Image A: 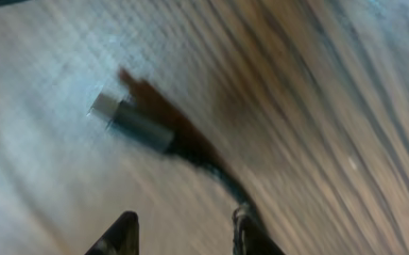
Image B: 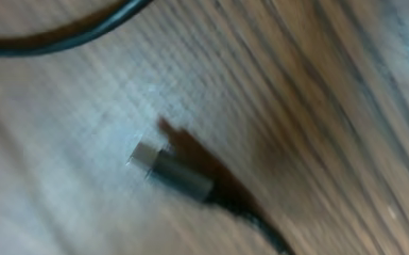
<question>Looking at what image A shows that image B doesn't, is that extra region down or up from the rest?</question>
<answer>down</answer>
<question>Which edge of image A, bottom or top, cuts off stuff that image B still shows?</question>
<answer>top</answer>
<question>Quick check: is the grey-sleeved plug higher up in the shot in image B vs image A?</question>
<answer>no</answer>
